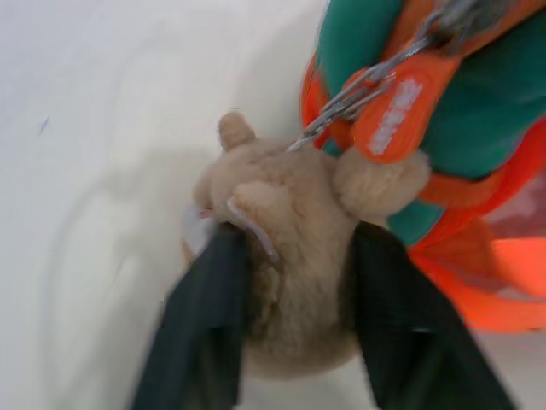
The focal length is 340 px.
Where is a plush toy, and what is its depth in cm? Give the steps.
Position in the image: (300, 201)
Opposite edges: (271, 376), (318, 151)
Apparent size = sqrt((318 - 271)^2 + (376 - 151)^2) = 230 px
Actual size ≈ 5.8 cm
Distance = focal length * actual size / apparent size = 340 * 5.8 / 230 = 8.6 cm
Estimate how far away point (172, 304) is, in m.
0.067
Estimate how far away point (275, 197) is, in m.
0.078
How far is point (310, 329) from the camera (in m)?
0.078
